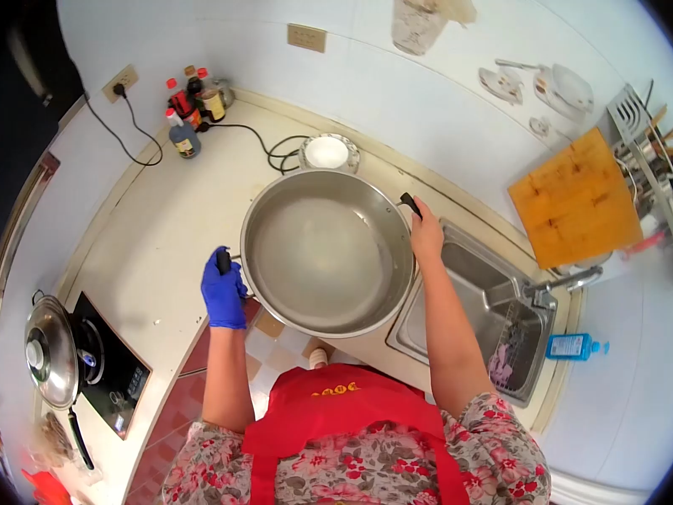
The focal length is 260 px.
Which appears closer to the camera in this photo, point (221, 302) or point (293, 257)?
point (221, 302)

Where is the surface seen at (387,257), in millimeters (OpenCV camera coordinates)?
(120, 12, 606)

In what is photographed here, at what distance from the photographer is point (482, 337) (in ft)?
3.055

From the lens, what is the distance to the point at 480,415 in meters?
0.217

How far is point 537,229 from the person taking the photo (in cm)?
49.4

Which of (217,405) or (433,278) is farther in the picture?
(433,278)

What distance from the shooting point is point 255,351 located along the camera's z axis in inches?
50.97

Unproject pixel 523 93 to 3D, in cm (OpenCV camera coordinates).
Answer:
(41.4, -35.3, 37.8)

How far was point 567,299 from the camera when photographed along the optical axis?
0.745 metres

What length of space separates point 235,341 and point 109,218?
0.797 m

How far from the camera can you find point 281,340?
4.273 ft

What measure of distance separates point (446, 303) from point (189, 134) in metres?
0.860

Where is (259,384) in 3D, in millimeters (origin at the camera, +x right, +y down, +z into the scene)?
(-409, 699, 1209)

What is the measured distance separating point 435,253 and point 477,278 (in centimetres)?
76.1

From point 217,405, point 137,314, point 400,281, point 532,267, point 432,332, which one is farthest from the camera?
point 532,267

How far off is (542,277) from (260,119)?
117.9 cm

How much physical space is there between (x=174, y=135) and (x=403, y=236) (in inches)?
29.40

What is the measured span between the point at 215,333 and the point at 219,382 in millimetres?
74

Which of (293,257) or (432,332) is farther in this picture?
(293,257)

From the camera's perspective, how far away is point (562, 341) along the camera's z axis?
59.9 cm

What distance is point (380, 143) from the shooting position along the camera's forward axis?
0.779 meters

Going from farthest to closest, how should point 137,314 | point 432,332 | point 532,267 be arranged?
point 532,267, point 137,314, point 432,332

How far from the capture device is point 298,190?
1.947 feet
